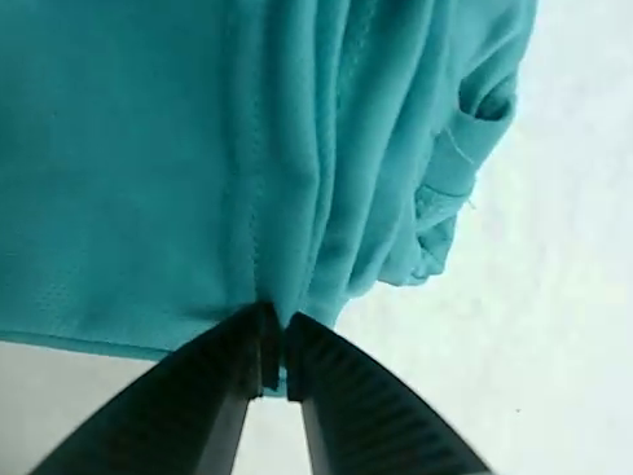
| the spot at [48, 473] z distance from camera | 8.1 centimetres |
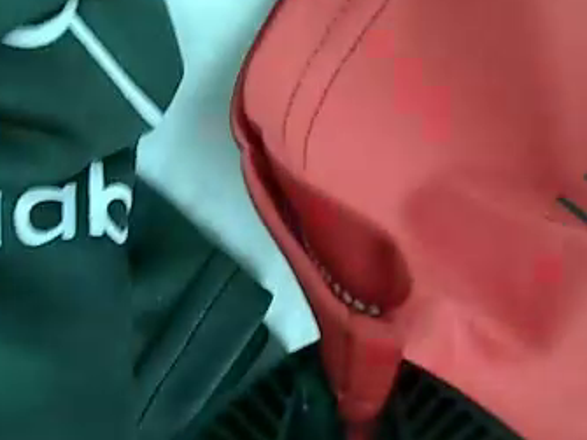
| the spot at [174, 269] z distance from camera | 18.4 centimetres |
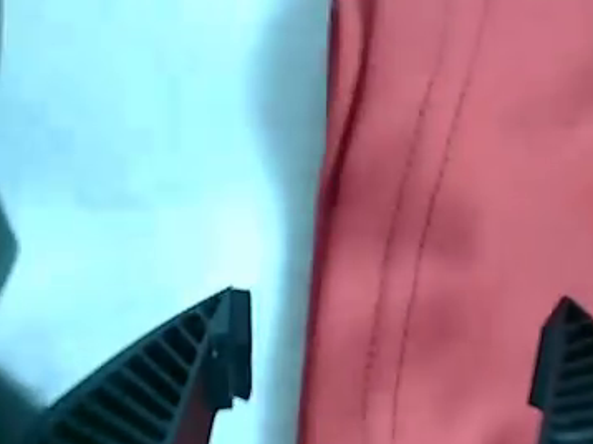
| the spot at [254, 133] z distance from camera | 14.4 centimetres |
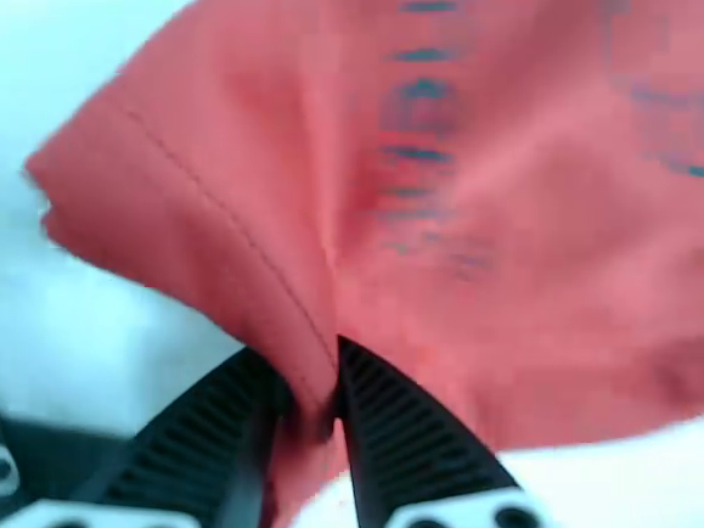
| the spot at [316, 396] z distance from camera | 12.2 centimetres |
